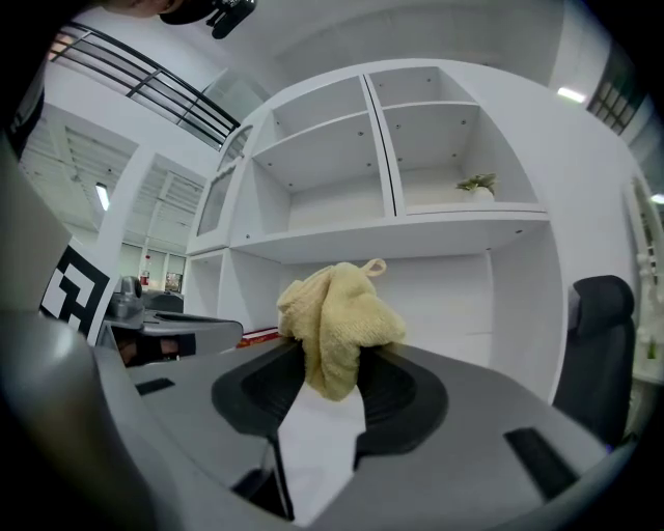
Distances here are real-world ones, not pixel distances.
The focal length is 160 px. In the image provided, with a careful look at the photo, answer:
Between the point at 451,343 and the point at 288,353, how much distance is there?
48.6 centimetres

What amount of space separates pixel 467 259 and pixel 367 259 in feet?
0.988

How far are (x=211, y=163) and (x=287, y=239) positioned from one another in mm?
2138

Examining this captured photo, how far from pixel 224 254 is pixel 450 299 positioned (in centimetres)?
63.0

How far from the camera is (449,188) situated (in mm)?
413

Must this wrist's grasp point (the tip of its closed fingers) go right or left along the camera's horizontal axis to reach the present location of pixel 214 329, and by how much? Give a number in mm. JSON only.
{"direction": "left", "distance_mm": 101}

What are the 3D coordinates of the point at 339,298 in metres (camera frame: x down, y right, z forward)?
(0.021, 0.003, 0.093)

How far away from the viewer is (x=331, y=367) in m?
0.080

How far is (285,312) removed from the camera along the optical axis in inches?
3.75

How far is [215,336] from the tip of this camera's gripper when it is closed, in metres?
0.103

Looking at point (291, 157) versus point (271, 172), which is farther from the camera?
point (271, 172)

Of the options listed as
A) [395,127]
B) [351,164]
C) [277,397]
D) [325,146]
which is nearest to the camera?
[277,397]

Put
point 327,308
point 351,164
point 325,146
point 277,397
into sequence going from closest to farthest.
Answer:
point 277,397 < point 327,308 < point 325,146 < point 351,164

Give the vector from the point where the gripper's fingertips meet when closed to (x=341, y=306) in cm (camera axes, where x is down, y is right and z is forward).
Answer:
(-2.8, 1.2, -1.7)

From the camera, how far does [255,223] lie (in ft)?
1.508

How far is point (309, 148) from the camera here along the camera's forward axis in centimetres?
41.4

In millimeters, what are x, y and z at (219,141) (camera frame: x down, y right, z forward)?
(-1734, -1634, 1596)

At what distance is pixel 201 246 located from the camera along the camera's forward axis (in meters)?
0.415

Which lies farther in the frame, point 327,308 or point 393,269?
point 393,269

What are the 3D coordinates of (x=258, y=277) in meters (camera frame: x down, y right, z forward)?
(0.045, -0.235, 0.462)

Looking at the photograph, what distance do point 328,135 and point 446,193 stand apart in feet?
1.322

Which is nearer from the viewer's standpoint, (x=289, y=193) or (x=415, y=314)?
(x=415, y=314)

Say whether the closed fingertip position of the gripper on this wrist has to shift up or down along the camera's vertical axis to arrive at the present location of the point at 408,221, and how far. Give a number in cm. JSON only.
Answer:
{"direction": "up", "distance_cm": 11.7}

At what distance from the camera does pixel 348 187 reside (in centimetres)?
55.2

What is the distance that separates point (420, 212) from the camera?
21.8 centimetres

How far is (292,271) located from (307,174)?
0.365 meters

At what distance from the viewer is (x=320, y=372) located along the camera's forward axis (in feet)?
0.291
